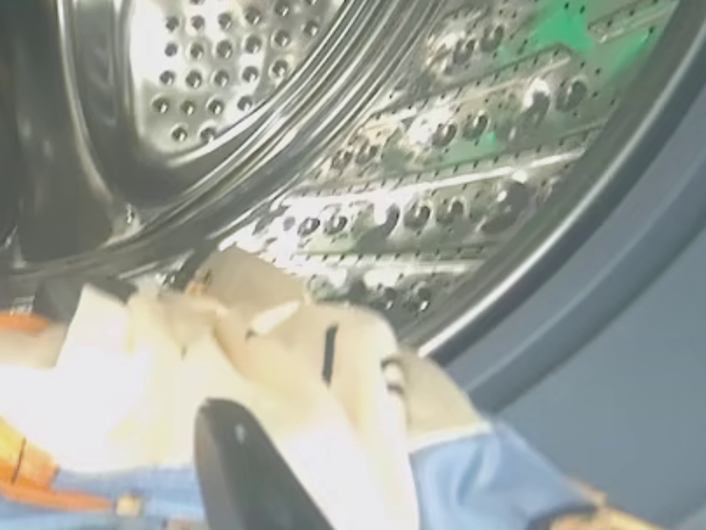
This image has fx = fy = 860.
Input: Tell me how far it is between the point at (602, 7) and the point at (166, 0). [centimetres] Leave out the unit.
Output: 19.0
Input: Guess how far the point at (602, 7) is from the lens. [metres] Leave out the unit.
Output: 0.387
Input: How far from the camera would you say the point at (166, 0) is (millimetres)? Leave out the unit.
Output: 430
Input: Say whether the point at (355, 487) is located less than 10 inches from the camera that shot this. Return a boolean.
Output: True
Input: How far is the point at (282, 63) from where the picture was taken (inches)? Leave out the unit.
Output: 18.8
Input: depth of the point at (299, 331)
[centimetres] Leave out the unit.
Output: 19.9
